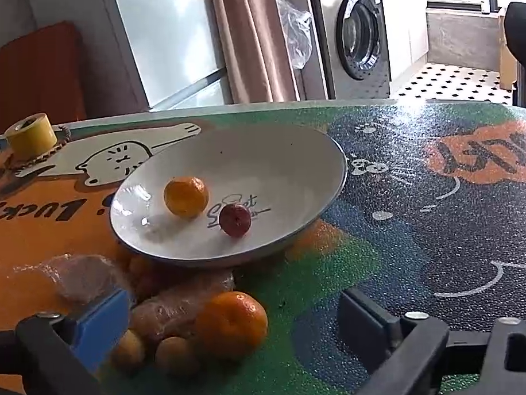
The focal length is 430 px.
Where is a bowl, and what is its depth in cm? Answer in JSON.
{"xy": [285, 173], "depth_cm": 39.7}
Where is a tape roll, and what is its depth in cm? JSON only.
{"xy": [30, 137], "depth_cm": 62.5}
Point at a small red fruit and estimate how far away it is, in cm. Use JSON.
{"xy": [234, 214], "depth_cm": 33.5}
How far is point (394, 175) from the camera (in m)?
0.37
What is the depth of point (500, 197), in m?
0.31
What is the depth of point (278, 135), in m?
0.42
